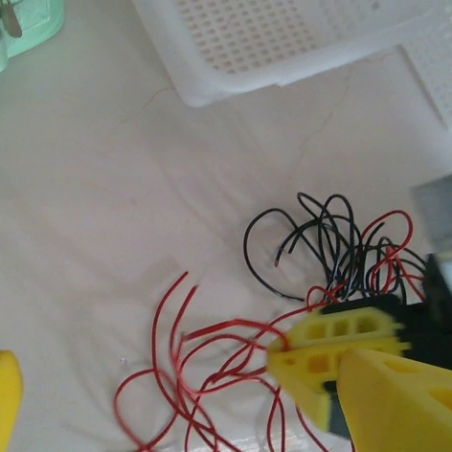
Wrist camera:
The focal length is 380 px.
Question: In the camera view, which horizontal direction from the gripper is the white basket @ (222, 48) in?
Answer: right

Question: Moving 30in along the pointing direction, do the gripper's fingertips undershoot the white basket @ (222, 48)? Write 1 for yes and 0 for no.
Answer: 0

